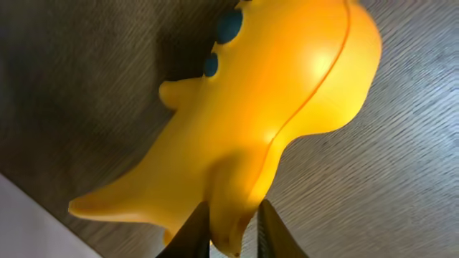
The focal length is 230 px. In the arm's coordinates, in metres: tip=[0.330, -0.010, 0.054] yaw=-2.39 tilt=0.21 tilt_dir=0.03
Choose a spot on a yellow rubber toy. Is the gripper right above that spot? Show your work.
Yellow rubber toy: at (280, 92)
Where the gripper would land: (226, 213)
Gap right in the image: about 0.019 m
Gap up in the image: about 0.048 m
Image right, in the arm's axes = (cos(yaw), sin(yaw)) = (cos(-2.39), sin(-2.39)) = (-0.731, -0.683)
Image up, in the arm's axes = (-sin(yaw), cos(yaw)) = (0.683, -0.731)
Move = gap right * image right + gap up * image up = 0.019 * (-0.731, -0.683) + 0.048 * (0.683, -0.731) = (0.019, -0.048) m
Target = tip + move = (0.330, -0.010) + (0.019, -0.048) = (0.349, -0.058) m
Distance to move = sqrt(0.019^2 + (-0.048)^2) = 0.052 m
Lined up (within 0.02 m)? 0.052 >= 0.02, so no
